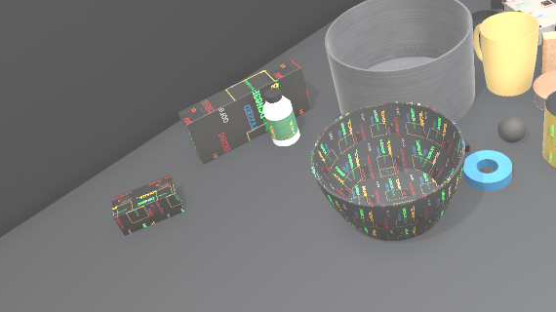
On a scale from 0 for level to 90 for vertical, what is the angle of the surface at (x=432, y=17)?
90 deg

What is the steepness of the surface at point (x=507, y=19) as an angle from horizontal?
89 deg

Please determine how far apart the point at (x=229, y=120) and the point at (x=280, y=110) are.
104 mm

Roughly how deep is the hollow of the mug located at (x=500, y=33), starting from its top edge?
120 mm

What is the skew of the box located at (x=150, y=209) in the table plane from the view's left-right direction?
18 deg

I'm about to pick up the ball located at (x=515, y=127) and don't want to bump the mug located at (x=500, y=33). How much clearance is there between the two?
89 mm

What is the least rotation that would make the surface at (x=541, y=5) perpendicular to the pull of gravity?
0 deg

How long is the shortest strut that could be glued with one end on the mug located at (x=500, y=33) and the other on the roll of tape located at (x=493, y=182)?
159 mm

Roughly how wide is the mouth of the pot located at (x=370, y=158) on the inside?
215 mm

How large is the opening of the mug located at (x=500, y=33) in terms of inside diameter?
91 mm

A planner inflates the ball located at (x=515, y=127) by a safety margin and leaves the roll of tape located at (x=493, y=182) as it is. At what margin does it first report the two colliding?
33 mm

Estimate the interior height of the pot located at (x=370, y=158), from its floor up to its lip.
114 mm

